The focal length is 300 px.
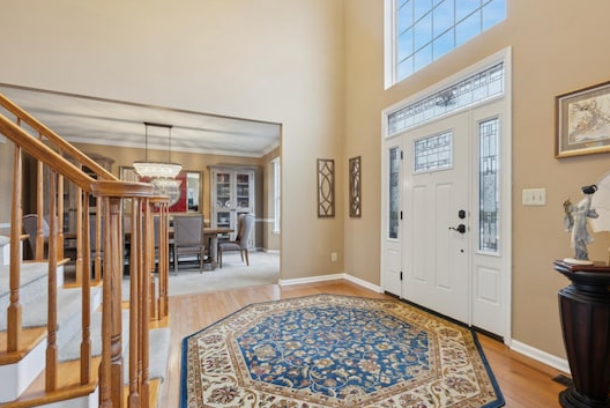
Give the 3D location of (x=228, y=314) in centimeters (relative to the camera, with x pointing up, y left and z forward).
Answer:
(-112, 76, 312)

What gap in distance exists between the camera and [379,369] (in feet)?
6.54

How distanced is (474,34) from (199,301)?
399 centimetres

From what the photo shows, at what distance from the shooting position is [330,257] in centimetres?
457

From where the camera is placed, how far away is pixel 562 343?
1922mm

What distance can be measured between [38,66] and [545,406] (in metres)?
5.10

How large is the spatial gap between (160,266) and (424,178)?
268cm

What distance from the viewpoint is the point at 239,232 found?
19.9ft

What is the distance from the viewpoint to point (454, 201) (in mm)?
2814

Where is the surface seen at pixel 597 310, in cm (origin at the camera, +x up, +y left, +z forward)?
(-54, -150, 144)

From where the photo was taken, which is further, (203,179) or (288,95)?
(203,179)

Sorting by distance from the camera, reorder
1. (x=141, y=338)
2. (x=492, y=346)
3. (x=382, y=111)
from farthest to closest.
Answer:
1. (x=382, y=111)
2. (x=492, y=346)
3. (x=141, y=338)

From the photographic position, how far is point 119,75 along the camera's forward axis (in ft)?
11.9

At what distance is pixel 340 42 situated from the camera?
4.69m

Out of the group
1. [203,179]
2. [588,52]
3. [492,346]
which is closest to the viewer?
[588,52]

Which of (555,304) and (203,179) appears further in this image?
(203,179)

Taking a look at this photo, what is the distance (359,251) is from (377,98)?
2089mm

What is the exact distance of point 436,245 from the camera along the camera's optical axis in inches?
119

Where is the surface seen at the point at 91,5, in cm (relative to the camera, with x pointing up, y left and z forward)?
(218, 233, 356)

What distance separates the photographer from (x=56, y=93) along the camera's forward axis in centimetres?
346

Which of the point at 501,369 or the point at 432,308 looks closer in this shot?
the point at 501,369

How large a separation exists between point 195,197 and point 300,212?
4.15m

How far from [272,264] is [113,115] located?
3.70 metres
